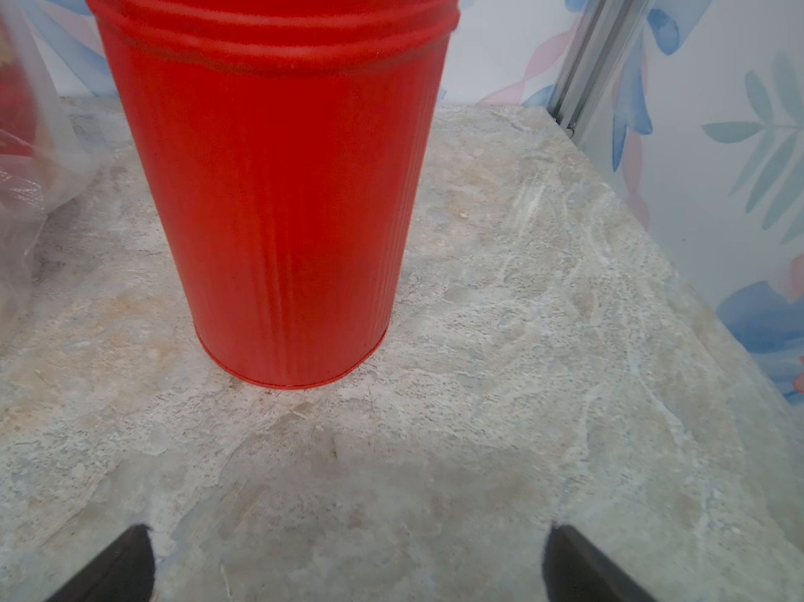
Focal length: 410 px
my fingertips and the red straw cup, less than 8 centimetres apart?
a. No
b. Yes

a

